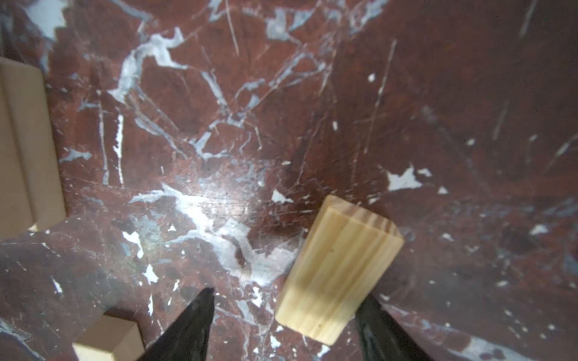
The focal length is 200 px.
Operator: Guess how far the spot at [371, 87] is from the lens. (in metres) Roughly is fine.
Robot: ~0.07 metres.
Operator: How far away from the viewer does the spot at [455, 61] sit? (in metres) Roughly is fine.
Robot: ~0.06 metres.
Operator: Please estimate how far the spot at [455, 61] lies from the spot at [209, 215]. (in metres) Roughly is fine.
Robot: ~0.11 metres.
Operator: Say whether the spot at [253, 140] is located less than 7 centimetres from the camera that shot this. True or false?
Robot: False.
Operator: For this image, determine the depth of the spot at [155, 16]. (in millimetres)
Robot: ~76 millimetres.
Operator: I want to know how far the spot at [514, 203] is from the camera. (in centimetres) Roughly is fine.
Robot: ~7 centimetres.
